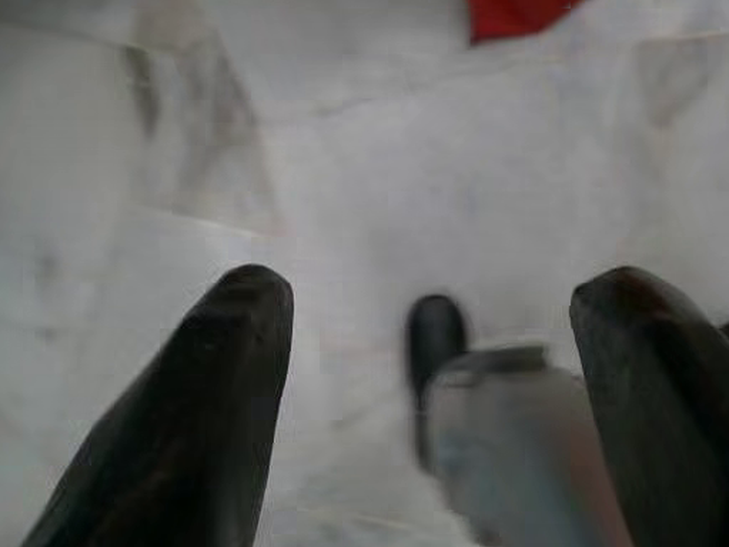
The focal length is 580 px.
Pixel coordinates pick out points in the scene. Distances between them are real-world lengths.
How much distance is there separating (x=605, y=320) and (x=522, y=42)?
0.599m

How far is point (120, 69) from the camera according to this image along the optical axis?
2.173 ft

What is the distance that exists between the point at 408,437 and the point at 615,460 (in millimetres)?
562

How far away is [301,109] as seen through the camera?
631 millimetres

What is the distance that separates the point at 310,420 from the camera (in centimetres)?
63.4

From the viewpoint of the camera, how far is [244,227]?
64.0 centimetres

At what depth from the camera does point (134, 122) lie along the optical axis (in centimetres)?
65.6

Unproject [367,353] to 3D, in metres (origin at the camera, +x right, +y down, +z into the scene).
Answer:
(0.003, 0.086, 0.630)

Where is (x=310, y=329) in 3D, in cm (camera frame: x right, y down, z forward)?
(-5.8, 6.0, 63.4)

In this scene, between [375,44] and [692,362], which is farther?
[375,44]

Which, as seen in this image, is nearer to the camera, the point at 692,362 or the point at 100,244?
the point at 692,362

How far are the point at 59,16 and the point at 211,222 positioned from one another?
1.073ft

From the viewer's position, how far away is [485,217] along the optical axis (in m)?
0.620

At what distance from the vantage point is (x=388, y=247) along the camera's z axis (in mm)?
627

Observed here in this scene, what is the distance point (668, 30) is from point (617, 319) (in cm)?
65.6

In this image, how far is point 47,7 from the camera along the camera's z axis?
715mm

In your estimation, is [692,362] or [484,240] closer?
[692,362]

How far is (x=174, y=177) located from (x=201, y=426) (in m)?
0.629

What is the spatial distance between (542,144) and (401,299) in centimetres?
22.6

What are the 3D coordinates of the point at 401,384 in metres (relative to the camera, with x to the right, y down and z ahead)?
(0.040, 0.120, 0.629)

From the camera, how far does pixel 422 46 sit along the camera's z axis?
2.027 feet
